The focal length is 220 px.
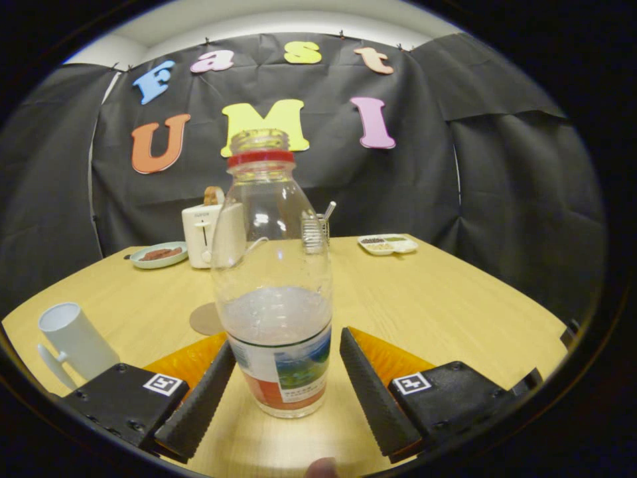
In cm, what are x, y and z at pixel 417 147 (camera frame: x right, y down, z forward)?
(43.9, -44.9, 79.4)

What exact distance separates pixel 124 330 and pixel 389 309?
1.271 ft

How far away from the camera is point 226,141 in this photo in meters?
0.714

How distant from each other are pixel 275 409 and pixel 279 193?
17.0 cm

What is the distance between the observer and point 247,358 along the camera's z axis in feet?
0.320

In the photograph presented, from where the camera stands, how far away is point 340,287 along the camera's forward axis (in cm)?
36.5

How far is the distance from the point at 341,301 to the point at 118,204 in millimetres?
1083

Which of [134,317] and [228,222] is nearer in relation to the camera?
[228,222]

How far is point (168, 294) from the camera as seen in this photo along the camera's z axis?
0.960 ft

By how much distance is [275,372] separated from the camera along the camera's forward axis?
0.317ft

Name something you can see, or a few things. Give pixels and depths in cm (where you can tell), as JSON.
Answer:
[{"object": "toaster", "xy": [203, 232], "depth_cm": 44.1}, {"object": "bottle", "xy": [276, 279], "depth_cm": 9.4}, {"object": "cup", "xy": [73, 342]}, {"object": "desk", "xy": [441, 299], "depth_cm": 30.4}, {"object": "coaster", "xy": [205, 320], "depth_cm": 23.1}]

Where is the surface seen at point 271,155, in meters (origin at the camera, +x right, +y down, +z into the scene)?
(-0.021, -0.046, 0.095)

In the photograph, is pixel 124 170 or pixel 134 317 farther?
pixel 124 170

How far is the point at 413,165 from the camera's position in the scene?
2.644 feet

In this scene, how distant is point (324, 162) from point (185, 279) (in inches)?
25.42

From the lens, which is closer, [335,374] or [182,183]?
[335,374]

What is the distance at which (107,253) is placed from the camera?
723 millimetres

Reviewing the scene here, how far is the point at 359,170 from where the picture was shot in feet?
2.575
